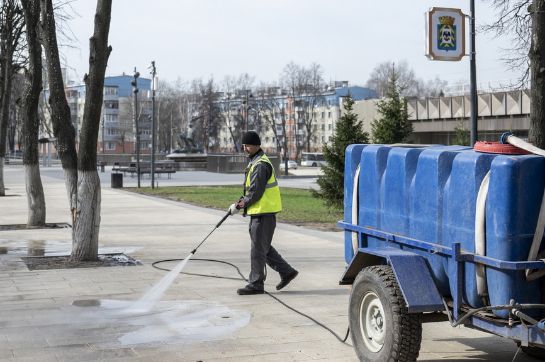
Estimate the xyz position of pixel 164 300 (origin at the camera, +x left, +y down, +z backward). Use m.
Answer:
(1.19, 1.31, -9.05)

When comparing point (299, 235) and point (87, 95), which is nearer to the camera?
point (87, 95)

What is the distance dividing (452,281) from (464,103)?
120ft

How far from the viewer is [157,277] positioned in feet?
34.9

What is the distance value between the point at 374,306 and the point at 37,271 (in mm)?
6486

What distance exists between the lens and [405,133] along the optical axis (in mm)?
21805

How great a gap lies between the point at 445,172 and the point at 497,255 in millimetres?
824

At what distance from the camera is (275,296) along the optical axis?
30.4 feet

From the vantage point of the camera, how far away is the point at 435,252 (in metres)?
5.62

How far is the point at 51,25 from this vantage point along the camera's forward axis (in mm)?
13152

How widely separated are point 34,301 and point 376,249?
4414 millimetres

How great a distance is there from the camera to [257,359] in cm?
640

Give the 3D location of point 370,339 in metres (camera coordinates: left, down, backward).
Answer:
(-0.73, 1.19, -6.08)

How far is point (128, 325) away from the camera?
7708 millimetres

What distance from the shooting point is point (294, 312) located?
8342mm

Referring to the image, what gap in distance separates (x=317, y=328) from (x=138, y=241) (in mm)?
7930

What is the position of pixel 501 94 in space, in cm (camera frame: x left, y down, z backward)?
(-1159, -438, -4150)

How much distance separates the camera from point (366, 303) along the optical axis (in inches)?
241

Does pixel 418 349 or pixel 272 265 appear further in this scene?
pixel 272 265

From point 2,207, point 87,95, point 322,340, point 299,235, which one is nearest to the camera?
point 322,340

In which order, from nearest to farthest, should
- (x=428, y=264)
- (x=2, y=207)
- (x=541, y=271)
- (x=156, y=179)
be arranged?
(x=541, y=271)
(x=428, y=264)
(x=2, y=207)
(x=156, y=179)

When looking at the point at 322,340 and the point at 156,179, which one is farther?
the point at 156,179

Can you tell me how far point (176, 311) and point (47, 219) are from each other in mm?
12601
